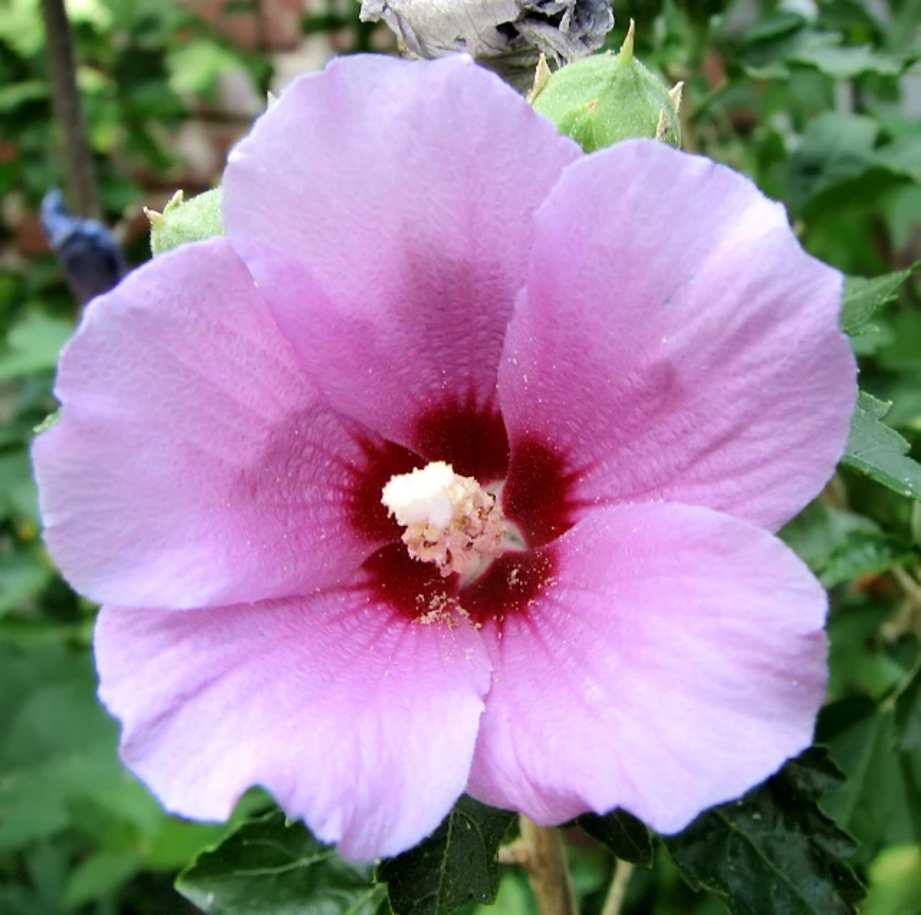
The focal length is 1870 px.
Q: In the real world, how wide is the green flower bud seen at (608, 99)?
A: About 1.5 centimetres.
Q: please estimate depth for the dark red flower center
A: About 22.0 centimetres.
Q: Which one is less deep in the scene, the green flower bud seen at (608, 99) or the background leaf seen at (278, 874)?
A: The green flower bud.
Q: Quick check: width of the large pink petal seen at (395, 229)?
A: About 3.7 centimetres.
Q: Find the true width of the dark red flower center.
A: About 2.4 centimetres.
